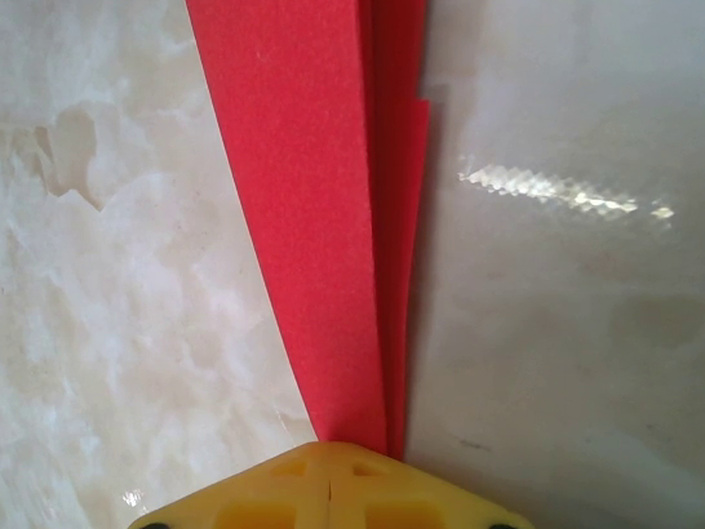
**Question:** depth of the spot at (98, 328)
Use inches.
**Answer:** Approximately 5.6 inches.

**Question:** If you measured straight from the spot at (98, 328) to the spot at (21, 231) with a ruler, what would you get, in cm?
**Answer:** Somewhere around 5.7 centimetres.

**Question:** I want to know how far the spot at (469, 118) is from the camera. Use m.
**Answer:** Close to 0.072 metres.

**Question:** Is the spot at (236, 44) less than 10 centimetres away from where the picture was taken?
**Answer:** yes

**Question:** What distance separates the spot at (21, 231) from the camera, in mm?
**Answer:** Estimated at 169 millimetres.

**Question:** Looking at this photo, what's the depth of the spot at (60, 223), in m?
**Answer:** Close to 0.150 metres.

